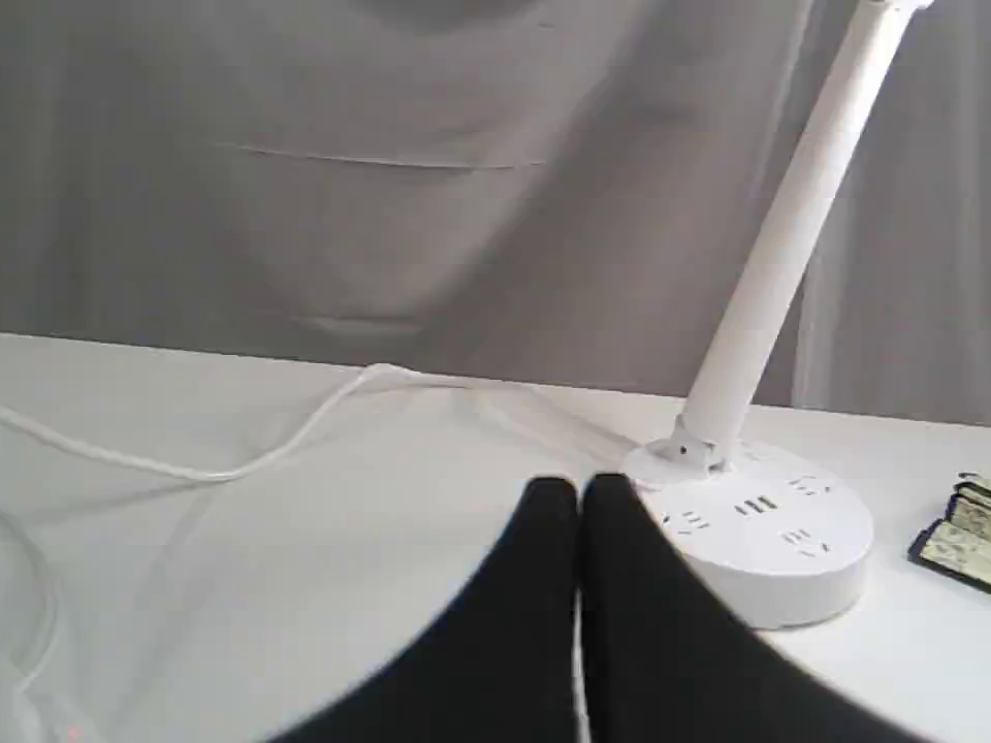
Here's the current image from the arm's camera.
Input: Quick one: lateral offset from the jaws to the lamp at column 765, row 522 (mm)? Count right as positive.
Output: +106
Input: How far forward until the jaws are level with the lamp at column 765, row 522 (mm)?
Output: 321
